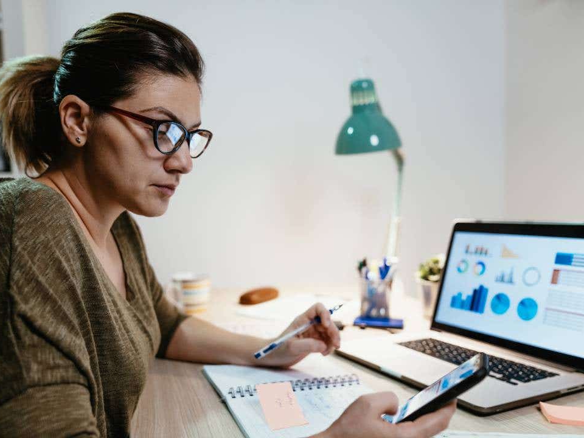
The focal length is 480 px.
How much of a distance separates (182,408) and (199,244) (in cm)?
105

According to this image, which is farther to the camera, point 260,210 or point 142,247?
point 260,210

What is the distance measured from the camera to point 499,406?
2.31ft

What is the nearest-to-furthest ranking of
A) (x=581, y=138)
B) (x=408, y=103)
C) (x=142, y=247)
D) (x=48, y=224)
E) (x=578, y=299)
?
(x=48, y=224)
(x=578, y=299)
(x=142, y=247)
(x=581, y=138)
(x=408, y=103)

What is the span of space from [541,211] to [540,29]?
64 centimetres

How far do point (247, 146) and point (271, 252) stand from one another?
0.41 meters

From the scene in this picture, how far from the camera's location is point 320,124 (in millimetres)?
1837

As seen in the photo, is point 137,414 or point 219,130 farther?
point 219,130

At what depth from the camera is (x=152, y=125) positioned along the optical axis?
0.77 meters

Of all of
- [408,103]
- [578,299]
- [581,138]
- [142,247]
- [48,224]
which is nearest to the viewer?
[48,224]

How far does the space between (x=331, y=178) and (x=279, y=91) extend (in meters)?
0.39

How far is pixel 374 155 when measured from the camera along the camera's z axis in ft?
6.22

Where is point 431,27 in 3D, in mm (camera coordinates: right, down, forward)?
(541, -750, 1904)

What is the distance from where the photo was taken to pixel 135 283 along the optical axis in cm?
94

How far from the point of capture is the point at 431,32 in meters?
1.91

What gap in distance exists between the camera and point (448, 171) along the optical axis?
1.97 m

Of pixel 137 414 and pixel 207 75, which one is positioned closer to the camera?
pixel 137 414

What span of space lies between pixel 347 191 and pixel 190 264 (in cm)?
66

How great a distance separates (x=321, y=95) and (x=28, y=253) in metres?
1.42

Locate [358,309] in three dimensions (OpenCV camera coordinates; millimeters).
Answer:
(190, 264, 1405)

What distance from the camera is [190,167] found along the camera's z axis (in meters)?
0.86

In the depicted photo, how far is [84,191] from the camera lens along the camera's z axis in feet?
2.64

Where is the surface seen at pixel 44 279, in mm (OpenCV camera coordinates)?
(-310, 76, 582)
